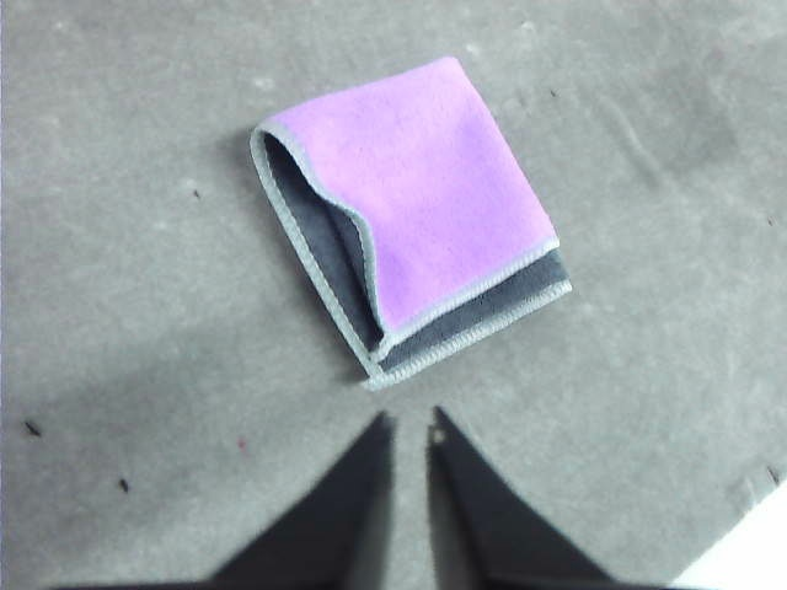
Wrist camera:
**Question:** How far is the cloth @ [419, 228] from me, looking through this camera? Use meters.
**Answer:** 0.264m

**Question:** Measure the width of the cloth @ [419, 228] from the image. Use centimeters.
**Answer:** 12.2cm

